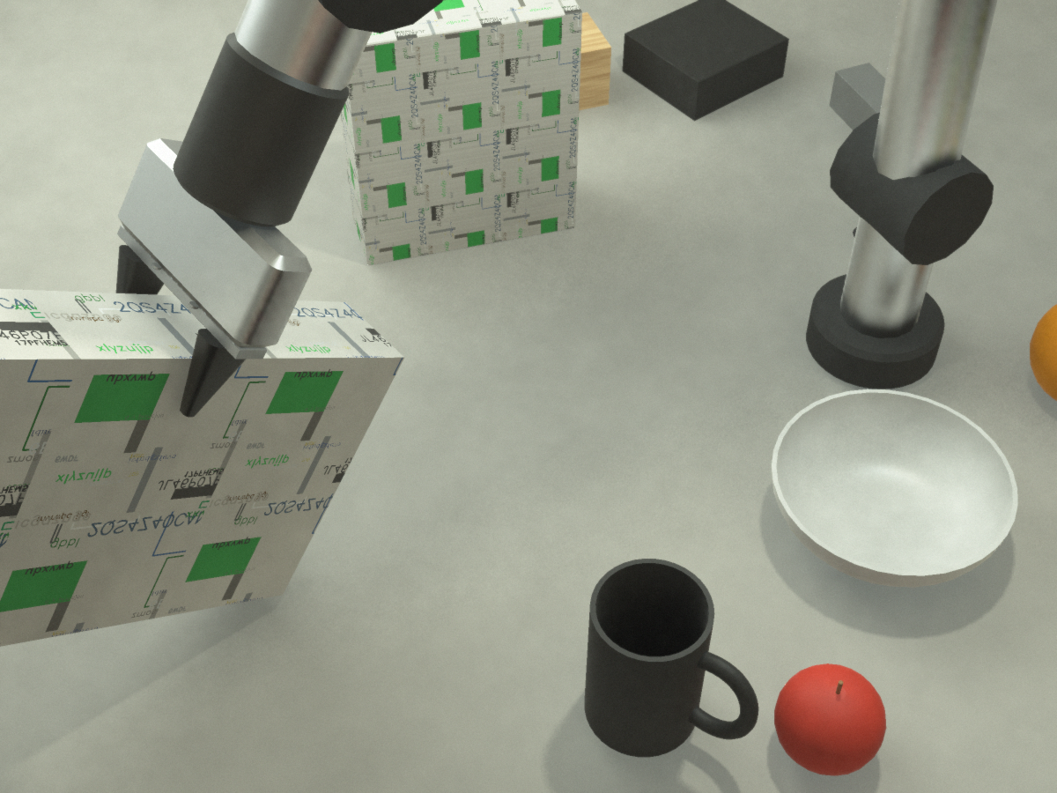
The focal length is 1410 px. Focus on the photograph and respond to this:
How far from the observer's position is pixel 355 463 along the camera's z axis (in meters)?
0.952

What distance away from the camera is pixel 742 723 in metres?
0.759

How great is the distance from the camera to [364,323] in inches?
31.95

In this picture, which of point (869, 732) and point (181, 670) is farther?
point (181, 670)

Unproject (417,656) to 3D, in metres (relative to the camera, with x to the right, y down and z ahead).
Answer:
(-0.066, 0.156, 0.847)

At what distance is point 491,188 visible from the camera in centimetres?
106.7

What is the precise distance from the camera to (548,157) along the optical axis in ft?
3.481

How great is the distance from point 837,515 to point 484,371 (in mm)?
268

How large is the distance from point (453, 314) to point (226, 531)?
0.319 metres

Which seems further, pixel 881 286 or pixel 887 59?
pixel 887 59

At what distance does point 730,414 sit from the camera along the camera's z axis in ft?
3.225

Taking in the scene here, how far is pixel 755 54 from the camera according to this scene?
121.6 centimetres

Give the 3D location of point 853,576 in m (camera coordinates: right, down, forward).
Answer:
(0.196, 0.109, 0.854)

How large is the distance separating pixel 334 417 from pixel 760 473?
0.310 metres

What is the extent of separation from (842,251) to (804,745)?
1.516 feet

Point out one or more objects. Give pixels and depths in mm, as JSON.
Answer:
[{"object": "box", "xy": [465, 128], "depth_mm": 1021}]

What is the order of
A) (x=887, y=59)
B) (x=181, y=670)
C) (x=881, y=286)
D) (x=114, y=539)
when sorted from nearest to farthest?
(x=114, y=539), (x=181, y=670), (x=881, y=286), (x=887, y=59)

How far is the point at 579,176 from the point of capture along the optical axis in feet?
3.822
